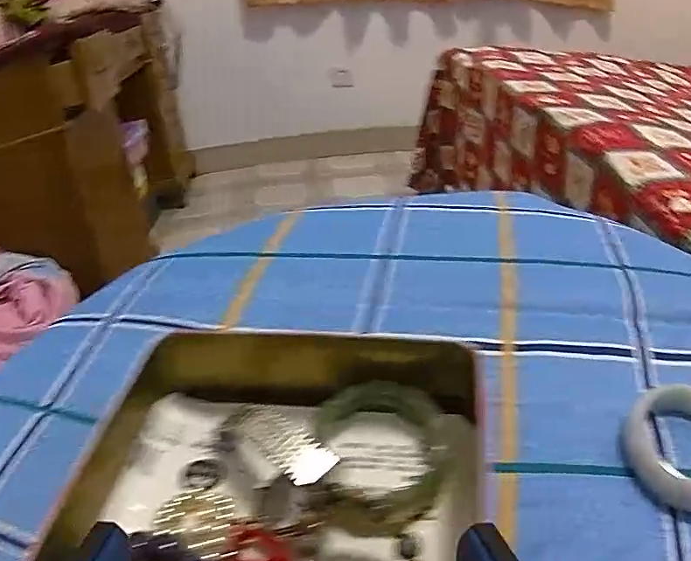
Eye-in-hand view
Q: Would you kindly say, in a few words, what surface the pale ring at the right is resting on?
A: A blue striped cloth
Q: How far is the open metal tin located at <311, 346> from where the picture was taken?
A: It's about 23.6 centimetres away.
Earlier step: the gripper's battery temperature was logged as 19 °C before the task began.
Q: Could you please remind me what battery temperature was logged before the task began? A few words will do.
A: It was 19 °C
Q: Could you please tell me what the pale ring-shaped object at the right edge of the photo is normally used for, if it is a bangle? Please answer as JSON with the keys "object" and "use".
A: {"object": "bangle", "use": "worn around the wrist as jewellery"}
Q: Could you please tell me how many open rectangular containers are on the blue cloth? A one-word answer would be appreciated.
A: One
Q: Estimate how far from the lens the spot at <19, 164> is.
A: Roughly 99.4 centimetres.
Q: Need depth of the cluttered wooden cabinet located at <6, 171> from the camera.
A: It's about 99.6 centimetres away.
